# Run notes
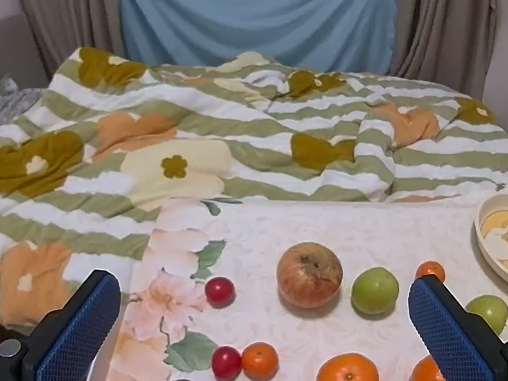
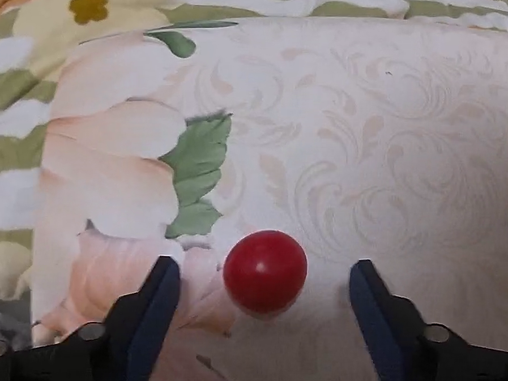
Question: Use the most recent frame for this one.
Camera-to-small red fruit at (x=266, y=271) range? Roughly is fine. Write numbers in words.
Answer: Twelve centimetres.

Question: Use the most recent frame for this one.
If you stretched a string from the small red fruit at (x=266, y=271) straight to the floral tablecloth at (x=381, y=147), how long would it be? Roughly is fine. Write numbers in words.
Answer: Ten centimetres.

